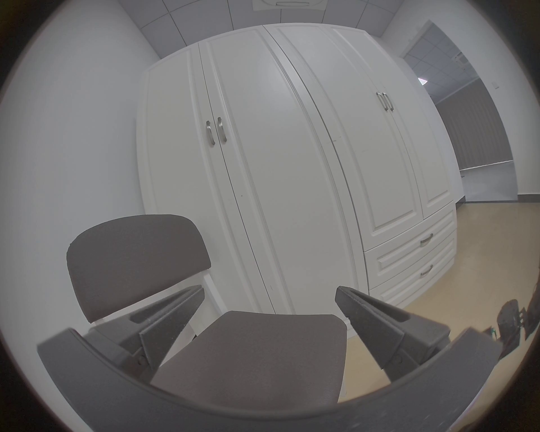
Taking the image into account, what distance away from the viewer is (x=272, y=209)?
493 mm

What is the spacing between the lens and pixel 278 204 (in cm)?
49.3

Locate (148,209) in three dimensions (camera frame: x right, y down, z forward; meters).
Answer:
(-0.499, -0.029, 0.497)

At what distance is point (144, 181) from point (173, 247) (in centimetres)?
37.4

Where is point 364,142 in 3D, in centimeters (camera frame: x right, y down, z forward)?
(38.1, -29.7, 48.1)

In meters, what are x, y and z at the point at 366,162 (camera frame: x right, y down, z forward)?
(0.380, -0.209, 0.485)

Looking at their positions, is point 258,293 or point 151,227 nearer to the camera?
point 151,227

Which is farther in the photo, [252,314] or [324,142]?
[324,142]

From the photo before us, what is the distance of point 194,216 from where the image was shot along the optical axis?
497 millimetres

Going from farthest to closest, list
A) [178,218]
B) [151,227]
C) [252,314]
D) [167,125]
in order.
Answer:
[167,125], [178,218], [252,314], [151,227]

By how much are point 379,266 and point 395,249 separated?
0.102m

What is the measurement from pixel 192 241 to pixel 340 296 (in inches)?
17.34

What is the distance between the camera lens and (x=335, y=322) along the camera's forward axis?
0.256m

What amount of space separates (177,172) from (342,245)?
679 millimetres

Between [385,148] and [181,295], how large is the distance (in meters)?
0.758

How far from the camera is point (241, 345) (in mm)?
258

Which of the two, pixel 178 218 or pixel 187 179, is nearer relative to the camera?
pixel 178 218

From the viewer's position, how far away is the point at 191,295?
0.080 metres

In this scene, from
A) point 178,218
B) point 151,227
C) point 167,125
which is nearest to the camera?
point 151,227

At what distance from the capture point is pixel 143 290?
0.250 meters

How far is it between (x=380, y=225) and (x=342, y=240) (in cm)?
18.5

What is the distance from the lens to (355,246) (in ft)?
1.631

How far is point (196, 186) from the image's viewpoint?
0.492 m
